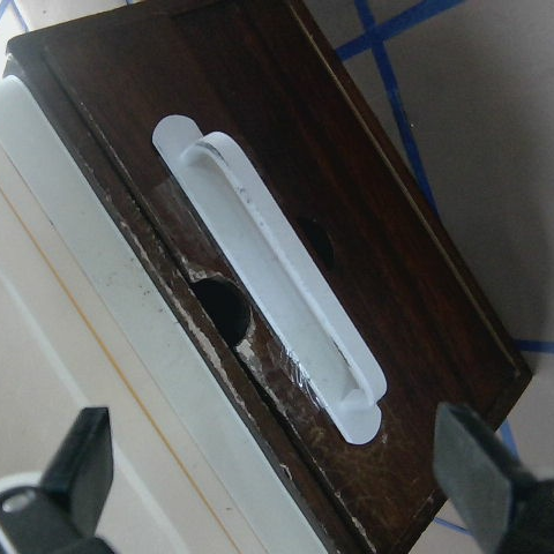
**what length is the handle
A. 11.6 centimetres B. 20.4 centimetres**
B.

